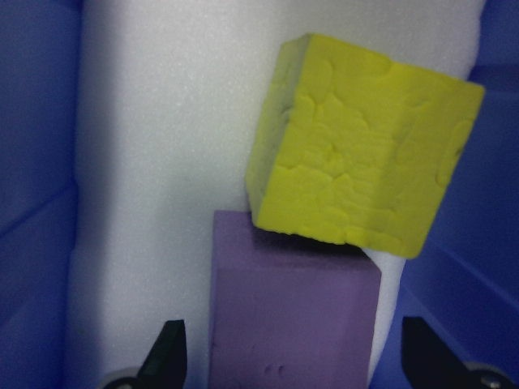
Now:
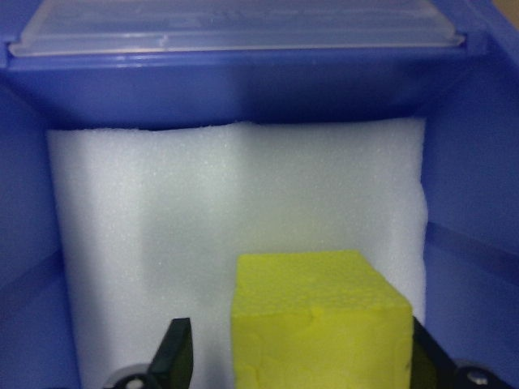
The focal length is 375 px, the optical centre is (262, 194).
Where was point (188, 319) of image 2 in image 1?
on the gripper
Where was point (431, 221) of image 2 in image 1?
[479, 62]
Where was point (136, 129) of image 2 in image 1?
out of view
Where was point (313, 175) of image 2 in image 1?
out of view
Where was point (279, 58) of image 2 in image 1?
out of view
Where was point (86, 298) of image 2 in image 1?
[98, 47]
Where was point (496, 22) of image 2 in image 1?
out of view
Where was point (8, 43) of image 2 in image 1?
out of view
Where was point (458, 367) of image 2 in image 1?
on the gripper
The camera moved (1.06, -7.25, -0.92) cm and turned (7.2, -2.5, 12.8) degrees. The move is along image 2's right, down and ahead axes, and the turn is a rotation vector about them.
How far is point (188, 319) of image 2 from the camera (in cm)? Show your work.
Match in image 1: it moves with the camera, so can't triangulate
Depth ≈ 13.9 cm
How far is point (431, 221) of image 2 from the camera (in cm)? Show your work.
Match in image 1: (479, 62)
Lens distortion: small
With the camera's turn undone = (479, 62) rotated by (-7.2, 2.5, -12.8) degrees = (462, 65)
Disparity in y = 65 − 221 = -156 px
Pixels from centre = 65 − 194 = -129 px
Depth = (focal length × move down − pixels from centre × move ahead) / disparity = (375 × (-7.25) − (-129) × (-0.92)) / (-156) = (-2718.75 − 118.68) / (-156) = -2837.43 / (-156) = 18.2 cm
